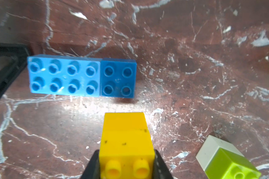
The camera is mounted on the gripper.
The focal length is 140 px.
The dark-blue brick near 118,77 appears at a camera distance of 12.8 centimetres.
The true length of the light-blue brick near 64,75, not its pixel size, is 6.4 centimetres.
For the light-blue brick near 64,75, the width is 3.4 centimetres.
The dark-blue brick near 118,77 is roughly 3.2 centimetres across.
